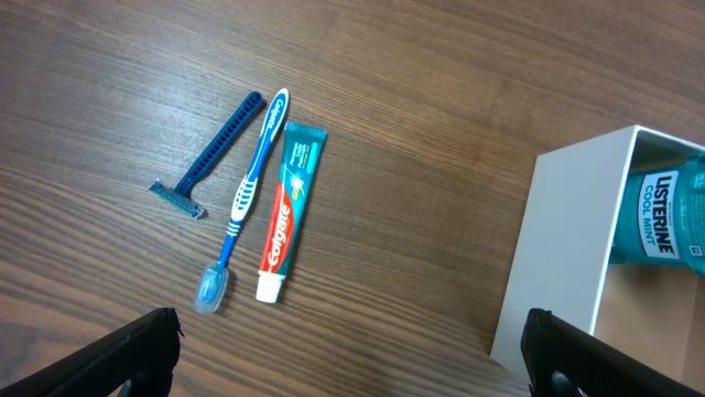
### gap between jaw tips and the blue toothbrush at column 214, row 279, in centimetres? Just the number.
20.6

### Sideways distance, fingertips to the blue razor at column 177, row 194, in centimetres? Just the number. Use signs: + is right.
-13.6

### find the forward offset of the toothpaste tube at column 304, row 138 from the fingertips along the gripper's axis
Report lengths in centimetres. Just the number.
21.6

### The toothpaste tube, relative to the gripper: left side or right side?
left

### How far does the camera sit from the blue razor at column 177, row 194, in centimetres? Just the number.
27.7

